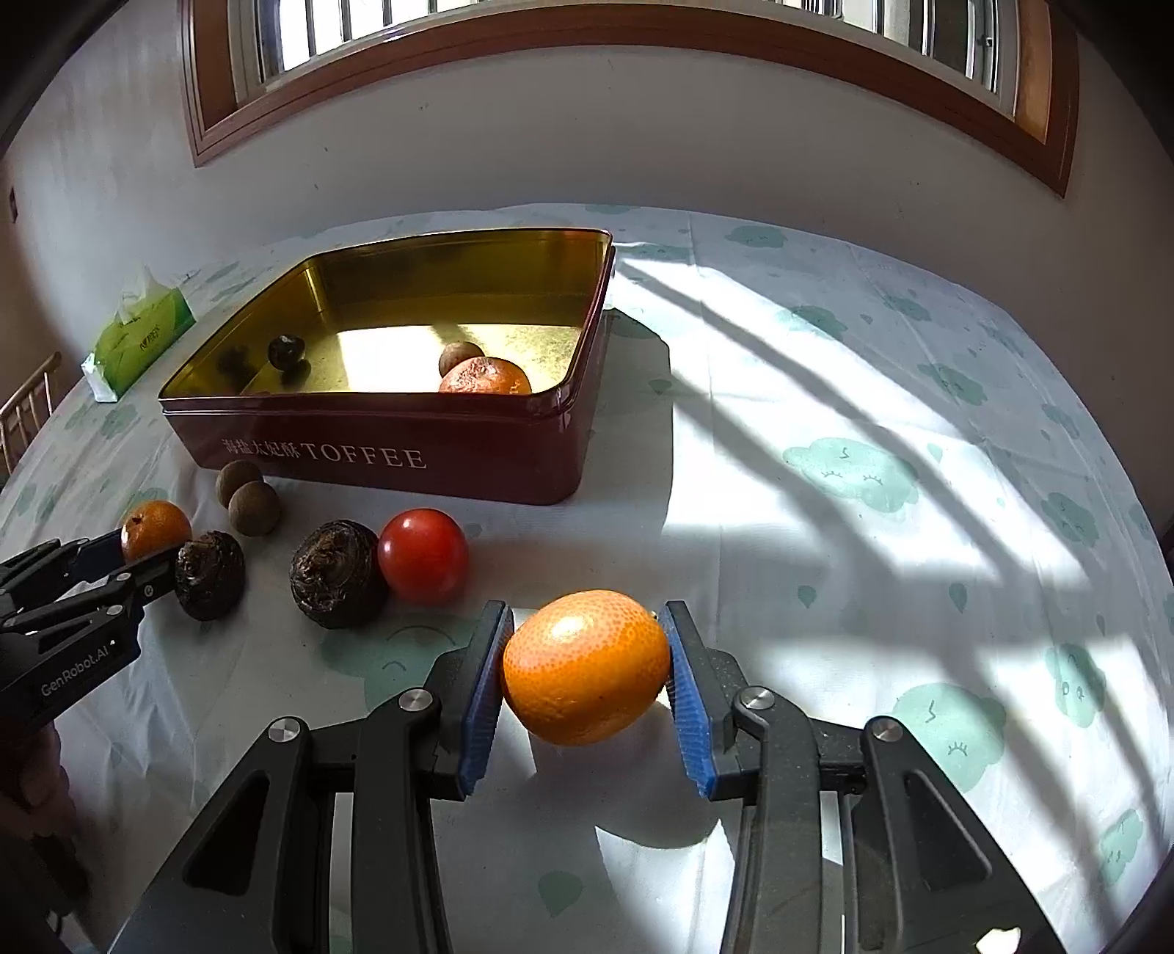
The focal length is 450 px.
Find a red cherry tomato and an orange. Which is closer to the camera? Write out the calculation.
Red cherry tomato: at (422, 544), depth ~ 13.1 cm
Orange: at (585, 664), depth ~ 9.0 cm
Depths: 9.0 < 13.1
Closer: orange
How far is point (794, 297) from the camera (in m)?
0.29
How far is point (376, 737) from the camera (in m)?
0.06
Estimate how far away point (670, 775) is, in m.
0.11
